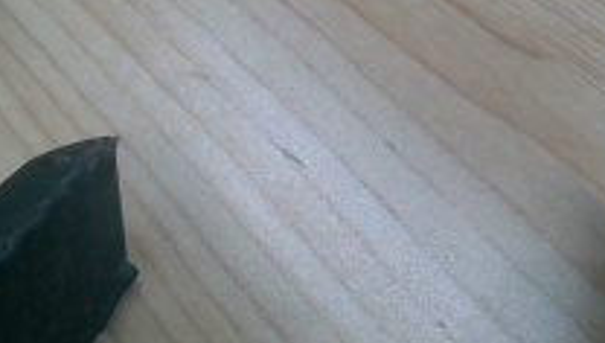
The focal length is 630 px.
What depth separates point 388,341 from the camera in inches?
3.79

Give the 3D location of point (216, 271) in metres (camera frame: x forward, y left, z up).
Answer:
(0.102, 0.013, -0.016)

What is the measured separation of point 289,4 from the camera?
0.408 ft

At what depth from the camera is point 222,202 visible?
0.350ft

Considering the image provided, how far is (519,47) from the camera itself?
0.118 metres

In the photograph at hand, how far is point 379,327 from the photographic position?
0.319ft

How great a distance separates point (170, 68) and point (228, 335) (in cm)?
5.1

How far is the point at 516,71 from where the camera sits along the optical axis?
116 mm

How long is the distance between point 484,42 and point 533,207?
34 mm

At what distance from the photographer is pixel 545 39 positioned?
119 millimetres

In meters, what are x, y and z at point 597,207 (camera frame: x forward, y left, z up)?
(0.104, -0.049, -0.006)

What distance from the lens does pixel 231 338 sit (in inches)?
3.84

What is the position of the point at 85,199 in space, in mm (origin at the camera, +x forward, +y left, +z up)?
(77, 26, -3)

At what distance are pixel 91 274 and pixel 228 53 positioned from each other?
54mm

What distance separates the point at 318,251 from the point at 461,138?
0.032m

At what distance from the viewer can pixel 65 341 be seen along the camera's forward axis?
7.4cm

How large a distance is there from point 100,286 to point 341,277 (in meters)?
0.037

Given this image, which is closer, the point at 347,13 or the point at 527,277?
the point at 527,277

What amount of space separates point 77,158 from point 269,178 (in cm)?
3.7

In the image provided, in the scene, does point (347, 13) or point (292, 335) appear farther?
point (347, 13)

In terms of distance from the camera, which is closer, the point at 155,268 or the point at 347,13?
the point at 155,268
